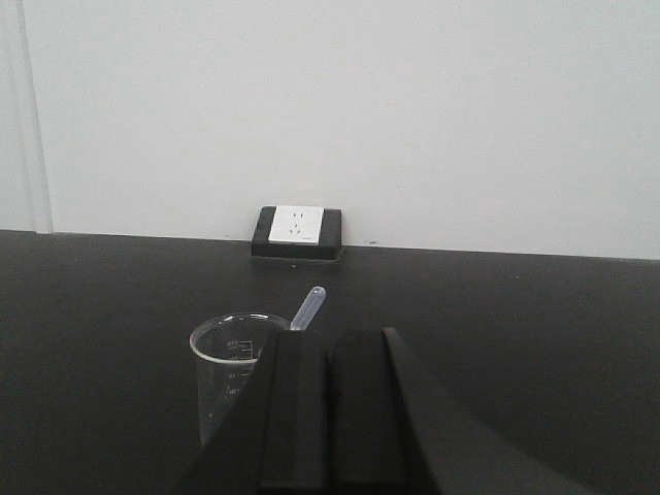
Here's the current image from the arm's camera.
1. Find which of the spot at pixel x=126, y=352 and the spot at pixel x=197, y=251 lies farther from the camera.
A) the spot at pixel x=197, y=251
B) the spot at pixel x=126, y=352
A)
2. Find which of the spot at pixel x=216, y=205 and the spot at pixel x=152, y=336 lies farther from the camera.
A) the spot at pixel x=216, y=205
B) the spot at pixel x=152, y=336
A)
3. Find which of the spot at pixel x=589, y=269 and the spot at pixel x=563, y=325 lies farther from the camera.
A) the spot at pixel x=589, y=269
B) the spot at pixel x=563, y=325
A)
